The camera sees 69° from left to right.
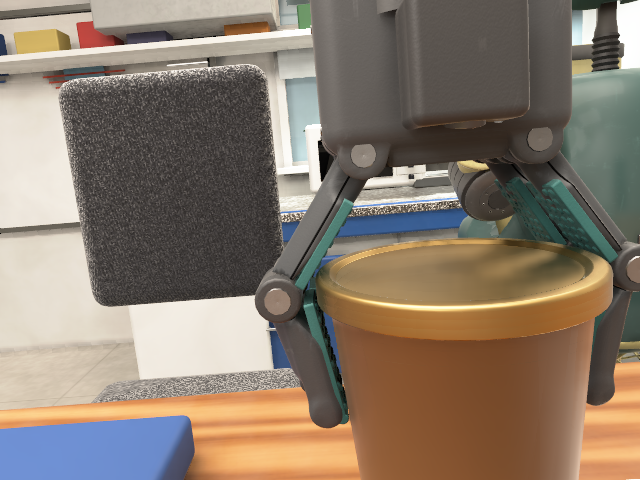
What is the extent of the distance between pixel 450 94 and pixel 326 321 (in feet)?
5.894

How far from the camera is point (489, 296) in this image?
0.127 m

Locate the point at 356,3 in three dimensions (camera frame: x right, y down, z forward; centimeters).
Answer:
(1.1, -7.1, 13.9)

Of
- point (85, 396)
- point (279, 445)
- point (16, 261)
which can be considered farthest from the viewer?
point (16, 261)

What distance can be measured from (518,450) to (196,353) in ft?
6.158

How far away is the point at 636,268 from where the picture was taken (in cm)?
15.4

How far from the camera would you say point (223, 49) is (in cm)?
238.6

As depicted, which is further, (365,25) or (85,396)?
(85,396)

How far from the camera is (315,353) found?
16.0 cm

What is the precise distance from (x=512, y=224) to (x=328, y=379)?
0.932 metres

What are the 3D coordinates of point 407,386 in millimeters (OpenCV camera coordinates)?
(25, 41, 131)

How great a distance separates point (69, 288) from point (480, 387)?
10.174 feet

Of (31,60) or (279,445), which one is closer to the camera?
(279,445)

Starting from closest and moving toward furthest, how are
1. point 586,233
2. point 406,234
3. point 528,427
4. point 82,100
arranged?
point 528,427
point 586,233
point 82,100
point 406,234

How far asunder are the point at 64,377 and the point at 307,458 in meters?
2.448

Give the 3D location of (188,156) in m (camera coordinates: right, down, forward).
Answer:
(-0.273, -0.174, 0.969)

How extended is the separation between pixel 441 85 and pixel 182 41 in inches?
95.34

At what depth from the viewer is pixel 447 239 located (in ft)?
0.661

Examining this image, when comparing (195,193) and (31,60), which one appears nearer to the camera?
(195,193)

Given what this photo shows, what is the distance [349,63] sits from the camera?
14.2cm

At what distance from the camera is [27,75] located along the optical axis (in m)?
2.538

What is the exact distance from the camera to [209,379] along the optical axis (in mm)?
1061

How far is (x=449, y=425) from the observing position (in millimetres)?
128
